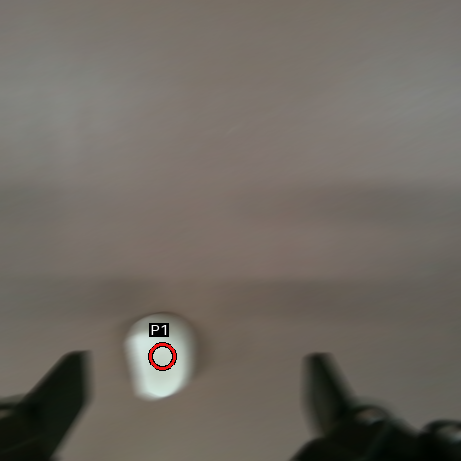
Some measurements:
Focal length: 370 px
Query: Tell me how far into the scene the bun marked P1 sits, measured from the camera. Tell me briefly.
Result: 30cm.
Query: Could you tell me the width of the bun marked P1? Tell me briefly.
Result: About 5cm across.
